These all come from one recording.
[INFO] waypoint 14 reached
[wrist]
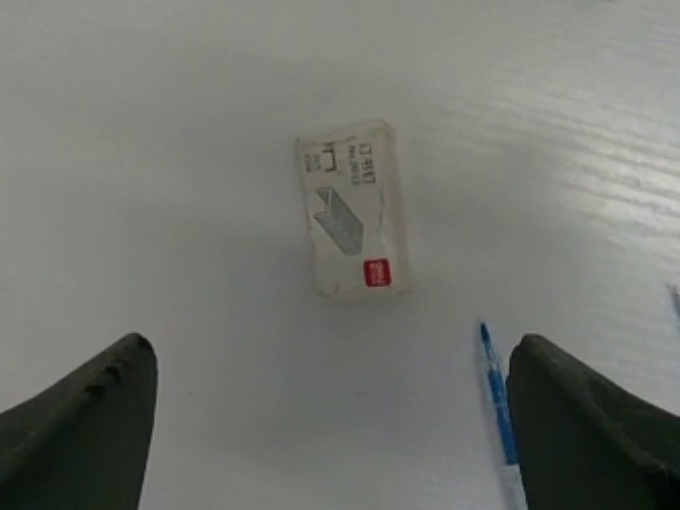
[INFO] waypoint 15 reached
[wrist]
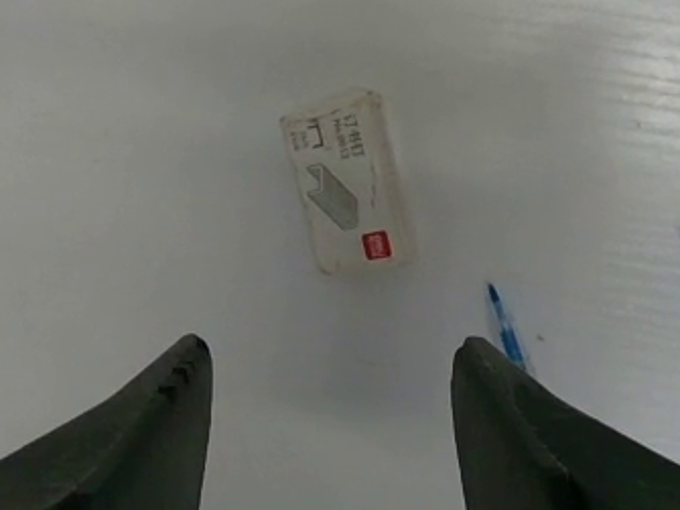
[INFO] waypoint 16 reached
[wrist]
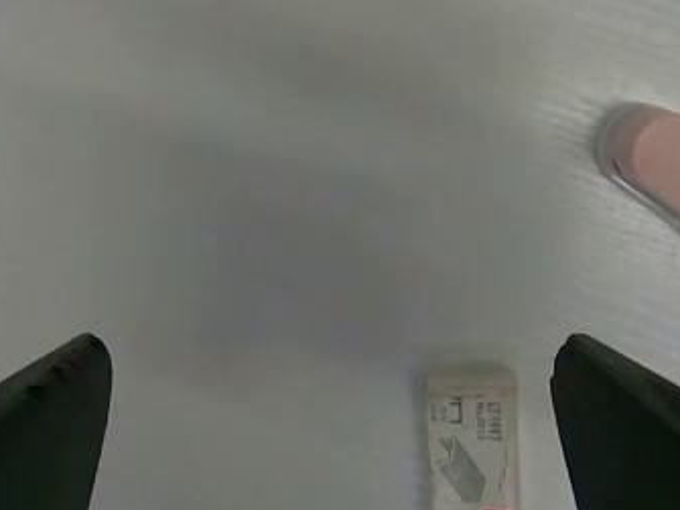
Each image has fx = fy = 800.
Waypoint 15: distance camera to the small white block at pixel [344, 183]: 24.8cm
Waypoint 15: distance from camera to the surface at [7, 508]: 7.2cm
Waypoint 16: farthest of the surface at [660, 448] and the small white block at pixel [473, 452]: the small white block at pixel [473, 452]
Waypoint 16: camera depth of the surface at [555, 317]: 26.1cm
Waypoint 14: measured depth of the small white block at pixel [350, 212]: 25.4cm
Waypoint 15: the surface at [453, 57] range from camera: 24.6cm
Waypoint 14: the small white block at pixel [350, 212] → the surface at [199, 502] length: 12.1cm
